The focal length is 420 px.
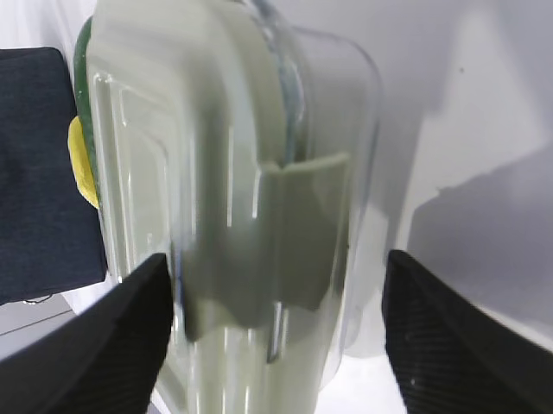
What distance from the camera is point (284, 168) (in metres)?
0.086

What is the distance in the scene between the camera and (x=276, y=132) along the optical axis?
0.277 ft

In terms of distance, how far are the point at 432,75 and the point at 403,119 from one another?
0.014 m

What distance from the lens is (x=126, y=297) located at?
3.60 inches

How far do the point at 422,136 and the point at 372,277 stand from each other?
51 millimetres

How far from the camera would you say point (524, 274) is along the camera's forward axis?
99mm

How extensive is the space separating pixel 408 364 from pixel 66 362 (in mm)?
72

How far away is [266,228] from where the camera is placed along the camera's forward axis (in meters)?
0.089

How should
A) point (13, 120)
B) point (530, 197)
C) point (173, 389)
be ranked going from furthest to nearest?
point (13, 120), point (173, 389), point (530, 197)

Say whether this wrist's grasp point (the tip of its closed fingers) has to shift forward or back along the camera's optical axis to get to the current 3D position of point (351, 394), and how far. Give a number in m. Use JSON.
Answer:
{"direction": "forward", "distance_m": 0.041}

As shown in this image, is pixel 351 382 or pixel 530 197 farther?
pixel 351 382

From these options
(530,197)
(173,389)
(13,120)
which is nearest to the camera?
(530,197)

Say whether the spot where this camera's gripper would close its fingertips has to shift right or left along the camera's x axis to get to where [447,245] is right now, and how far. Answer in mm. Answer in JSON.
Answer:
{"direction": "right", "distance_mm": 46}

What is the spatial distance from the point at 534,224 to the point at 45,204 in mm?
398

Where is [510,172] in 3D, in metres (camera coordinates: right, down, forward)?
(0.053, -0.004, 0.097)

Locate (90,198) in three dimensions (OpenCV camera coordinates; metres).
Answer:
(-0.119, 0.005, 0.269)

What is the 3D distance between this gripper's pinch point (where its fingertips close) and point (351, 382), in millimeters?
67

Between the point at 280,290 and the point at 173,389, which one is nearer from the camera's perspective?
the point at 280,290

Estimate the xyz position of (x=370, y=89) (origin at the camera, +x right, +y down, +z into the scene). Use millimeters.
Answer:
(27, -30, 123)

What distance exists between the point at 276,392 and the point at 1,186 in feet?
1.179

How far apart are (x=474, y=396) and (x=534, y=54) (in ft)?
0.223

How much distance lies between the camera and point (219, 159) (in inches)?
3.57

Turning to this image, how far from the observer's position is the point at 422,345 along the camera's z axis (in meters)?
0.091

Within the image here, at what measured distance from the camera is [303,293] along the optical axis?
0.323 feet

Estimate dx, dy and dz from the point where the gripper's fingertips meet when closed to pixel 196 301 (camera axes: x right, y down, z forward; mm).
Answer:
(-20, 2, -13)

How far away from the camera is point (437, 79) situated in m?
0.106

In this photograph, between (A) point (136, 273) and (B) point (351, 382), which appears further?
(B) point (351, 382)
